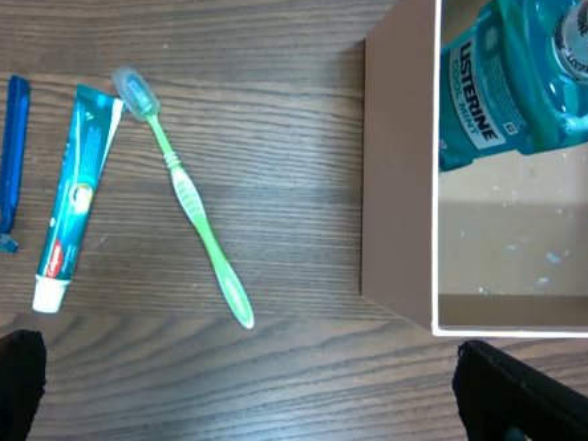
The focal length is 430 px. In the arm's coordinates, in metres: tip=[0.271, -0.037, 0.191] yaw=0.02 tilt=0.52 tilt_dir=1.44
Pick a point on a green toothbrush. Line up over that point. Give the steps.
Green toothbrush: pixel (138, 97)
Spot straight below the gripper: (221, 270)
Offset right in the image ≈ -0.055 m
Offset up in the image ≈ 0.111 m
Image right, in the arm's axes = (cos(yaw), sin(yaw)) = (cos(0.02), sin(0.02)) = (1.000, 0.020)
Image up, in the arm's axes = (-sin(yaw), cos(yaw)) = (-0.020, 1.000)
Move = offset right * image right + offset up * image up = -0.055 * (1.000, 0.020) + 0.111 * (-0.020, 1.000) = (-0.057, 0.110) m
Target = tip + move = (0.271, -0.037) + (-0.057, 0.110) = (0.214, 0.073) m
Distance to move = sqrt((-0.057)^2 + 0.110^2) = 0.124 m
Lined up to begin with (within 0.02 m)? 0.124 >= 0.02, so no
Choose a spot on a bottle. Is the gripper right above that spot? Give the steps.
Bottle: pixel (548, 47)
Spot straight below the gripper: (221, 270)
Offset right in the image ≈ 0.130 m
Offset up in the image ≈ 0.105 m
Image right, in the arm's axes = (cos(yaw), sin(yaw)) = (cos(0.02), sin(0.02)) = (1.000, 0.020)
Image up, in the arm's axes = (-sin(yaw), cos(yaw)) = (-0.020, 1.000)
Move = offset right * image right + offset up * image up = 0.130 * (1.000, 0.020) + 0.105 * (-0.020, 1.000) = (0.128, 0.108) m
Target = tip + move = (0.271, -0.037) + (0.128, 0.108) = (0.399, 0.071) m
Distance to move = sqrt(0.128^2 + 0.108^2) = 0.167 m
Lined up (within 0.02 m)? 0.167 >= 0.02, so no
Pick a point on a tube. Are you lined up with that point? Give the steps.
Tube: pixel (97, 108)
Spot straight below the gripper: (221, 270)
Offset right in the image ≈ -0.082 m
Offset up in the image ≈ 0.105 m
Image right, in the arm's axes = (cos(yaw), sin(yaw)) = (cos(0.02), sin(0.02)) = (1.000, 0.020)
Image up, in the arm's axes = (-sin(yaw), cos(yaw)) = (-0.020, 1.000)
Move = offset right * image right + offset up * image up = -0.082 * (1.000, 0.020) + 0.105 * (-0.020, 1.000) = (-0.084, 0.103) m
Target = tip + move = (0.271, -0.037) + (-0.084, 0.103) = (0.187, 0.066) m
Distance to move = sqrt((-0.084)^2 + 0.103^2) = 0.133 m
Lined up (within 0.02 m)? 0.133 >= 0.02, so no
